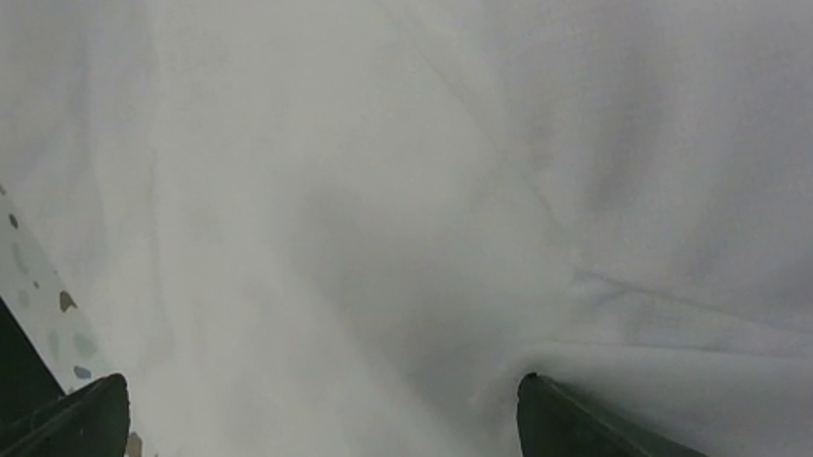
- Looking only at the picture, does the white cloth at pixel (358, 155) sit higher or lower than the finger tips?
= higher
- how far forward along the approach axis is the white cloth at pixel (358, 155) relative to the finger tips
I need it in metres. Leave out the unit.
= 0.064
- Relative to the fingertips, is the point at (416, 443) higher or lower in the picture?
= lower
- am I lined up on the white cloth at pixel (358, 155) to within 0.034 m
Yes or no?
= yes
